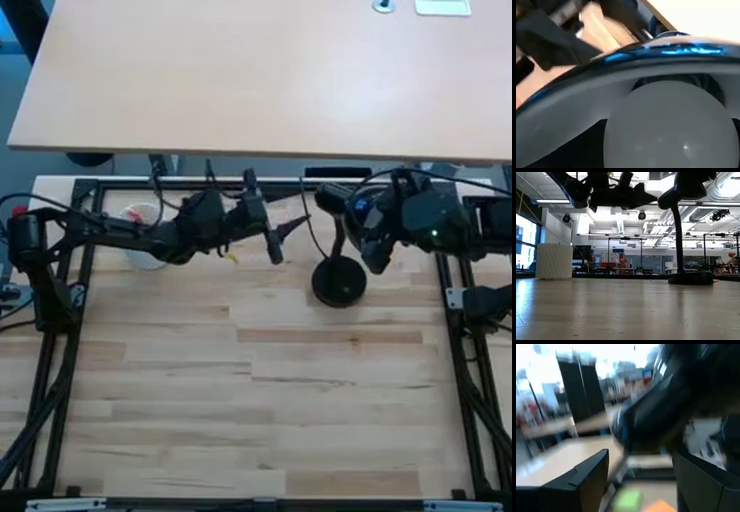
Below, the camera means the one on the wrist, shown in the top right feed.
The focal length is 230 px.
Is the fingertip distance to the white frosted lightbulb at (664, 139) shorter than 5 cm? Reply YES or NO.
YES
